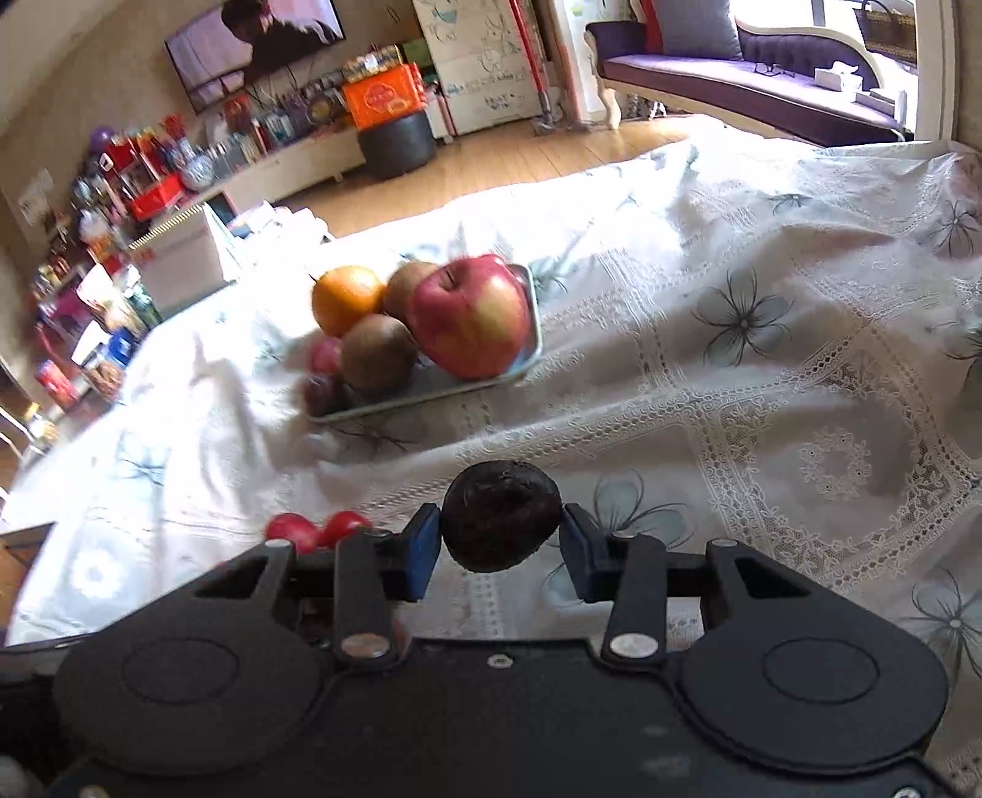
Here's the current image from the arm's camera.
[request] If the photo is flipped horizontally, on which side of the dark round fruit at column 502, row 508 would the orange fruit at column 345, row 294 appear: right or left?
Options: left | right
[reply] right
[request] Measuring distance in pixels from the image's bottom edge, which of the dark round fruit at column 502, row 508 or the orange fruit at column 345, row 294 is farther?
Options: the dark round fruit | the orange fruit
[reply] the orange fruit
